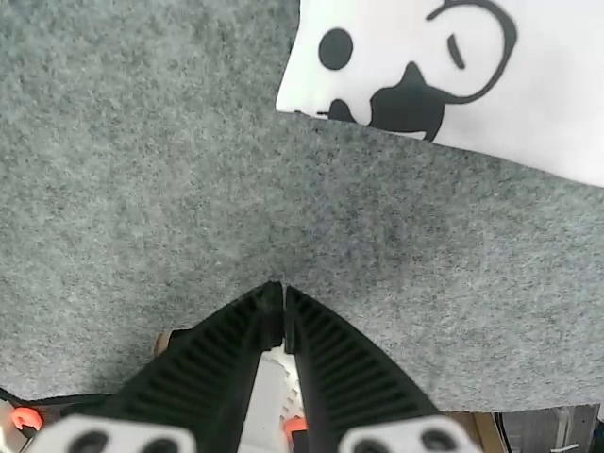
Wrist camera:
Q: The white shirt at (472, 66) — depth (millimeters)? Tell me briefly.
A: Along the camera's viewing axis, the white shirt at (472, 66) is 119 mm out.
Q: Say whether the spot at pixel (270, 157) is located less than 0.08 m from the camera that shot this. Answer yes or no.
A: No
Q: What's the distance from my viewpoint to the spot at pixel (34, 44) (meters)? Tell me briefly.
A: From the viewpoint of this photo, the spot at pixel (34, 44) is 0.168 m away.
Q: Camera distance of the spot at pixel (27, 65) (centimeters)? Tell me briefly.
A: The camera sees the spot at pixel (27, 65) at a depth of 17.2 cm.
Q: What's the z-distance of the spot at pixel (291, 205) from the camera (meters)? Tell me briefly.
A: The spot at pixel (291, 205) appears at a camera distance of 0.199 m.
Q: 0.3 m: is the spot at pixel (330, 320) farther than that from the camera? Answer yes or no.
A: No
